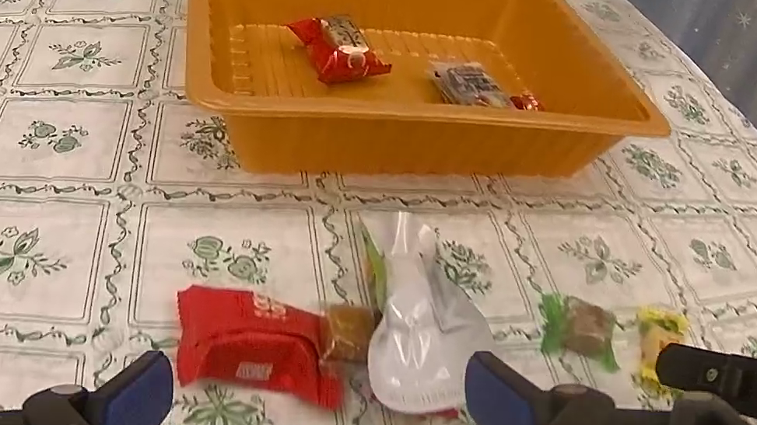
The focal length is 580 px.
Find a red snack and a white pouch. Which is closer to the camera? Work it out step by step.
Red snack: pixel (340, 51), depth ≈ 34.7 cm
White pouch: pixel (425, 343), depth ≈ 20.5 cm
Comparison: 20.5 < 34.7
Closer to the camera: white pouch
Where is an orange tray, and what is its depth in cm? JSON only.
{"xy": [437, 152], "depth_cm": 30.0}
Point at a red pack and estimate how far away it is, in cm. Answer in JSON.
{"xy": [258, 354], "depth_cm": 20.4}
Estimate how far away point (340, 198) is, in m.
0.297
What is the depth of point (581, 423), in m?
0.082
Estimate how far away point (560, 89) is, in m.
0.372
